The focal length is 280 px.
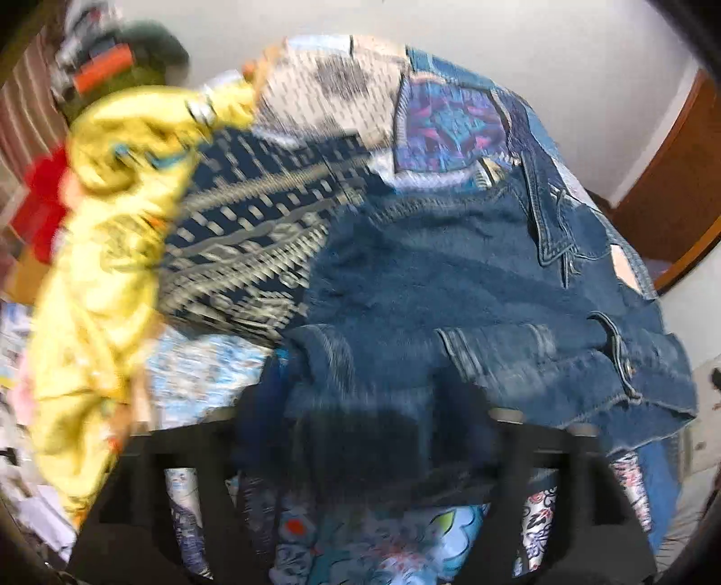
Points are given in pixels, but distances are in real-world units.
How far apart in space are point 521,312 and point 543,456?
0.534 feet

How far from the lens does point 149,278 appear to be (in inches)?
7.94

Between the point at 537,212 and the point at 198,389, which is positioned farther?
the point at 537,212

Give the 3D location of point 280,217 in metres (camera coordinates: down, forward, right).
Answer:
(-0.065, 0.236, -0.072)

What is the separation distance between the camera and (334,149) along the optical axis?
325 mm

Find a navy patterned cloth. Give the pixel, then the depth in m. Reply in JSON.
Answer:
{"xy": [253, 234], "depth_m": 0.218}

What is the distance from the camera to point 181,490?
0.141m

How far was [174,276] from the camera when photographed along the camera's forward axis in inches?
6.94

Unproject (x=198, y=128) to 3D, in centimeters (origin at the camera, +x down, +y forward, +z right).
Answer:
(-19.2, 24.4, -19.3)

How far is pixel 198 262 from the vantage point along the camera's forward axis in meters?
0.186

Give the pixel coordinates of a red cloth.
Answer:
(41, 203)

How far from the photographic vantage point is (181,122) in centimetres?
22.9

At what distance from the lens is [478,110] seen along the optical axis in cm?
39.4

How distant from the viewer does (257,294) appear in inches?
7.95

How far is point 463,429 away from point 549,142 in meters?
0.781

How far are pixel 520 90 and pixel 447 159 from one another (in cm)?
130.4

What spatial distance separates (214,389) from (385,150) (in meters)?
0.386

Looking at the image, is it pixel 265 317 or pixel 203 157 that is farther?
pixel 203 157

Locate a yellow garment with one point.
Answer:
[104, 252]

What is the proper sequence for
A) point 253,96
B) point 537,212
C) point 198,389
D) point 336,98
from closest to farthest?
point 198,389 < point 537,212 < point 253,96 < point 336,98

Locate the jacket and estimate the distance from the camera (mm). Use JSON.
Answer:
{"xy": [451, 279], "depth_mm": 207}
